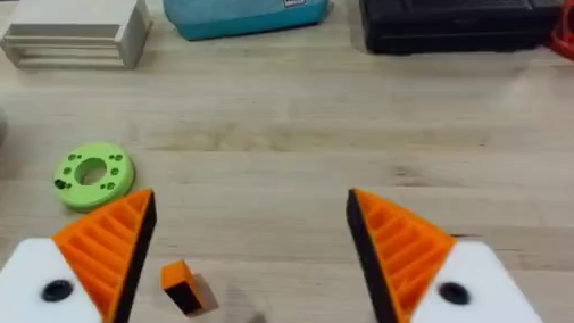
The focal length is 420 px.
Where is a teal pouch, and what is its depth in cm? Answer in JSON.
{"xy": [219, 6], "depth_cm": 58.3}
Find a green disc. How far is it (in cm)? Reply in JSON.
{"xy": [85, 192], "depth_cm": 46.4}
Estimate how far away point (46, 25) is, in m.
0.587
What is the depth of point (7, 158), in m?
0.527
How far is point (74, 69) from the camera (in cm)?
60.6
